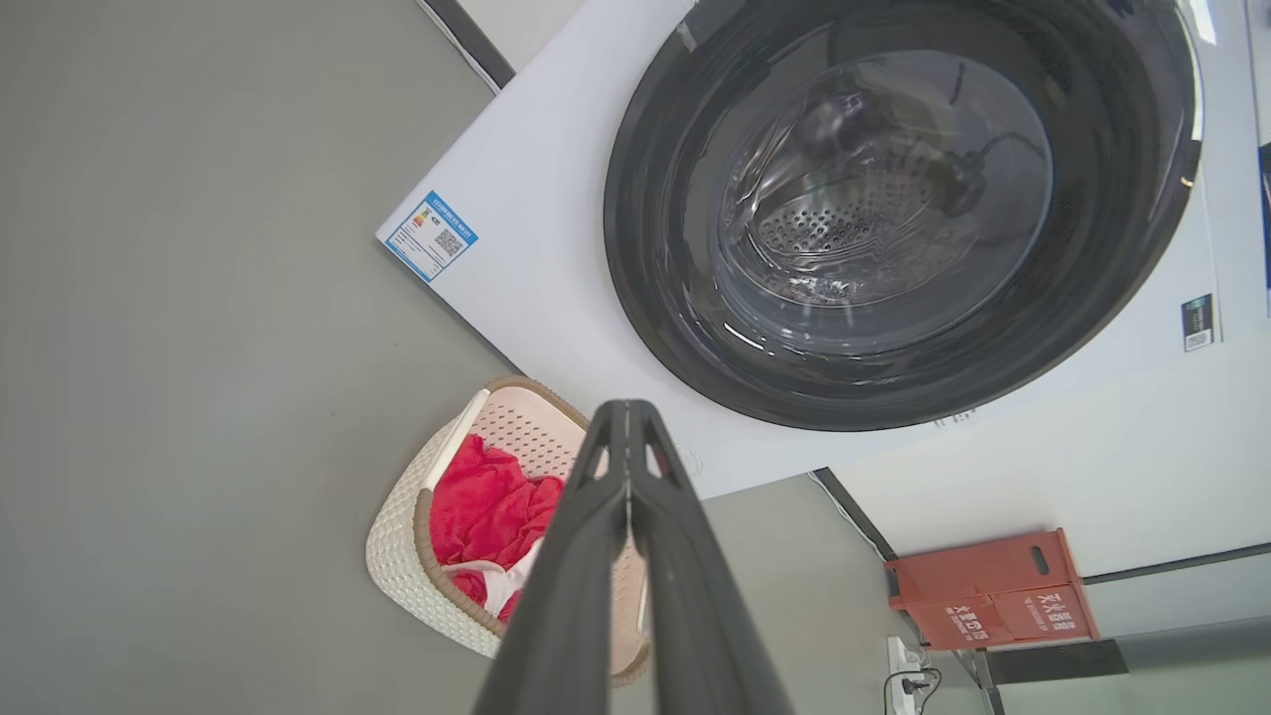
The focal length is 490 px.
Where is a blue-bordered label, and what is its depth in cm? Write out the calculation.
Location: (434, 236)
Edges: (408, 216), (453, 261)
Size in pixels = √((453 − 408)² + (261 − 216)²) = 64 px
Real size ≈ 7.7 cm
Distance from the camera = focal length × real size / size in pixels = 490 × 7.7 / 64 = 59.0 cm
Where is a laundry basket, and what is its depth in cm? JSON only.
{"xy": [518, 415], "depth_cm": 58.6}
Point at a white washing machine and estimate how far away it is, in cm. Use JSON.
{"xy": [840, 224], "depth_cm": 54.0}
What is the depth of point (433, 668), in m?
0.498
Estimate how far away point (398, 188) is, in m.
0.699
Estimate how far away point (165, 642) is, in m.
0.347
